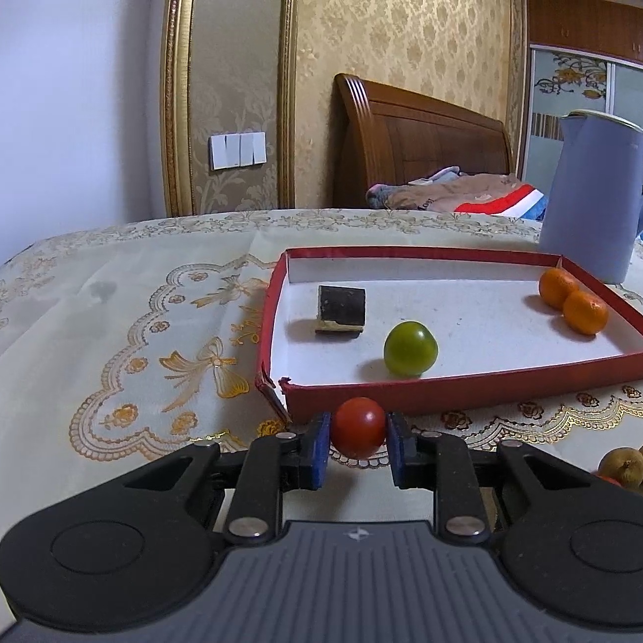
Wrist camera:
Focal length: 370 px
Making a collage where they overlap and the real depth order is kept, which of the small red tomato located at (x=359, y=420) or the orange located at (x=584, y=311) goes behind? the orange
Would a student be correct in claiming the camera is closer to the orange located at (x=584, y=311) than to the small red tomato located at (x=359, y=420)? no
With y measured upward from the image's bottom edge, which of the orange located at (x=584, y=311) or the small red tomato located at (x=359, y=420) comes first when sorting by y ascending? the small red tomato
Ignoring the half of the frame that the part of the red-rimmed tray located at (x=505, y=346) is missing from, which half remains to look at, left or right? right
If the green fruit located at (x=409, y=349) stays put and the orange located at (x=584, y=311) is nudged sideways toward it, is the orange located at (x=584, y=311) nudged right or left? left
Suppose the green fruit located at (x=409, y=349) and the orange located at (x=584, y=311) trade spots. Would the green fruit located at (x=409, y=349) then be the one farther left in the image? no
